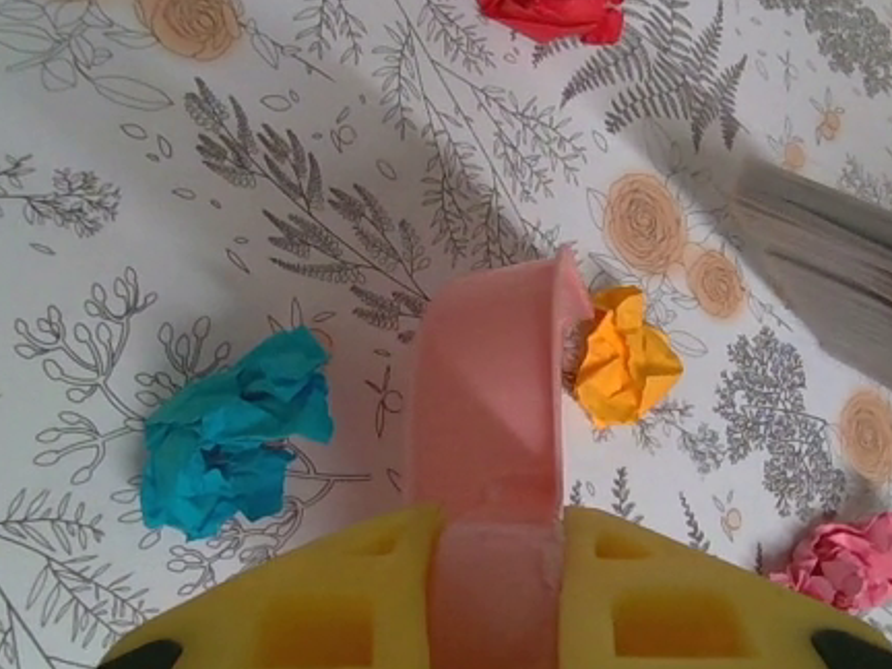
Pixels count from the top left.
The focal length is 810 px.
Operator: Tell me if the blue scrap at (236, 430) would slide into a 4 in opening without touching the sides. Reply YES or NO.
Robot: YES.
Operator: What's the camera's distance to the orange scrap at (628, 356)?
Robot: Roughly 10.8 in.
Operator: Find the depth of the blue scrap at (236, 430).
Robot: Roughly 7.5 in.
